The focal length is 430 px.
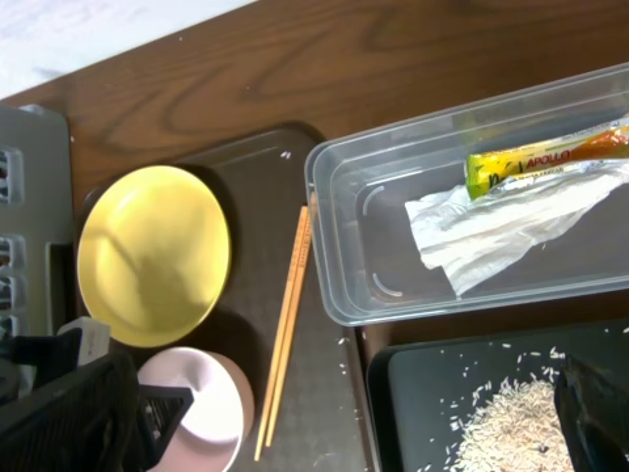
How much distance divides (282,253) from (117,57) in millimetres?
331

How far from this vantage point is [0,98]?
1.925ft

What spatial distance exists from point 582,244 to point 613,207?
38 mm

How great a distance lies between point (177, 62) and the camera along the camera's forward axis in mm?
494

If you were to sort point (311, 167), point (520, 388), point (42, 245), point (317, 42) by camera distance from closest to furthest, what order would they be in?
point (311, 167)
point (520, 388)
point (317, 42)
point (42, 245)

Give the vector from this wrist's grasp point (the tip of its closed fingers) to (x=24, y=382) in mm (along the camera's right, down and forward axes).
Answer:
(-186, 56, 180)

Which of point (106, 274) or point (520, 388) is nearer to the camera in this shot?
point (520, 388)

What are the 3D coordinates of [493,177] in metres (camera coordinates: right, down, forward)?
(0.145, -0.047, 0.334)

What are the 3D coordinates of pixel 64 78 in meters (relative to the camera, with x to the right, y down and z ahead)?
(-0.314, -0.199, 0.552)

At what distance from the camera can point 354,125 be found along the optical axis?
0.41 metres

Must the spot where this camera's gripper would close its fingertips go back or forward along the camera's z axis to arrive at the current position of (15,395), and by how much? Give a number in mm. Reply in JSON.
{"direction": "forward", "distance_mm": 159}

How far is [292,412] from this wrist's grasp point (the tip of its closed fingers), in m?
0.33

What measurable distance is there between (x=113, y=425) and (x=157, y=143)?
1.450ft

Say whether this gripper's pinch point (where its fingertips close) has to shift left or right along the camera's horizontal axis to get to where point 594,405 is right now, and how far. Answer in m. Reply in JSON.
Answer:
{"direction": "right", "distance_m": 0.049}

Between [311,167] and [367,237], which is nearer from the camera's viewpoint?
[311,167]

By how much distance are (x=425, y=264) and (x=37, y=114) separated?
0.47 m

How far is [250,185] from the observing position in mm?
439

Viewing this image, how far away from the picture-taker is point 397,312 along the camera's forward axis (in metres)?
0.36

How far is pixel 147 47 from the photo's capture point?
1.678 feet

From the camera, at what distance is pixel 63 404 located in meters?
0.07

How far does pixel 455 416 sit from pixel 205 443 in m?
0.24

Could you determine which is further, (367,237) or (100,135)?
(100,135)

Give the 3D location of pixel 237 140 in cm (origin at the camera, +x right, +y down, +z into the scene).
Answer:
(-8.0, -10.0, 45.2)

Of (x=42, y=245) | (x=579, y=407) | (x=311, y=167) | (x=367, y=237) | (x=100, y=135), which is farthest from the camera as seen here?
(x=100, y=135)

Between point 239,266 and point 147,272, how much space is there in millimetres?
110

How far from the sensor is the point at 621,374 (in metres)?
0.31

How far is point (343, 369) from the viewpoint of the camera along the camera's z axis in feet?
1.25
